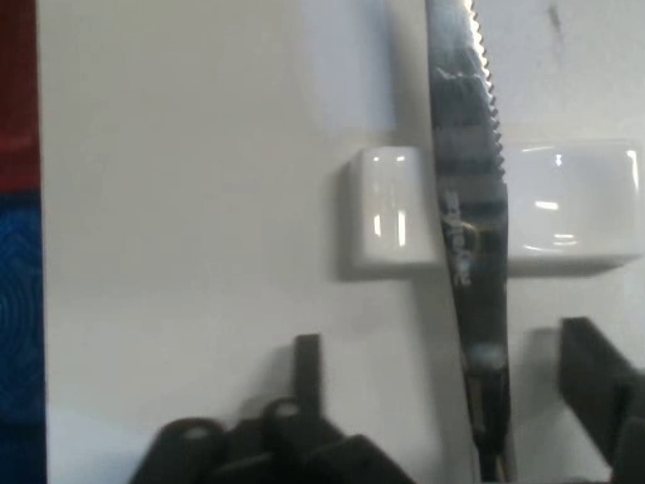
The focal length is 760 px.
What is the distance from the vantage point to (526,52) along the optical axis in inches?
8.66

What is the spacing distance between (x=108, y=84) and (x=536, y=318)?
0.138m

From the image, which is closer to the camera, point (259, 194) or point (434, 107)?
point (434, 107)

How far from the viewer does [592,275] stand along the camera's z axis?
0.695 ft

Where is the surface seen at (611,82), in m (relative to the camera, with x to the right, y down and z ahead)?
(0.082, -0.045, 0.219)

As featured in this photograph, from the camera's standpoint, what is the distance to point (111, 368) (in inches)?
8.25

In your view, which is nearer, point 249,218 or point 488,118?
point 488,118

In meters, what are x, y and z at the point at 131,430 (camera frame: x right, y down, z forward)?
(-0.052, 0.052, 0.208)

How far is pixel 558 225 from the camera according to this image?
19.8 centimetres

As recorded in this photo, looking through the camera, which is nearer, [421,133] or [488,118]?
[488,118]

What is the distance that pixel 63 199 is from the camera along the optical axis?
21.5 centimetres

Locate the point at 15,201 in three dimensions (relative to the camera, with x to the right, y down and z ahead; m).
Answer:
(-0.178, -0.023, 0.440)

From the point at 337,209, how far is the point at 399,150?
2.5 cm

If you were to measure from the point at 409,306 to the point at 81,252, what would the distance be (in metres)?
0.093

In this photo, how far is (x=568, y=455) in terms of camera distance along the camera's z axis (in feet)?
0.679

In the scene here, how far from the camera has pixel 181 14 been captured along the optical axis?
22.2 cm

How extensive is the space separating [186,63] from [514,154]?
96 millimetres

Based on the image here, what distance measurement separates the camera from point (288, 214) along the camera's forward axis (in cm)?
21.5

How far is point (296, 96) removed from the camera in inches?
8.62

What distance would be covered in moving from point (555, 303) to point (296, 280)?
7.1cm

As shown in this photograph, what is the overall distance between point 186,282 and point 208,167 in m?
0.033
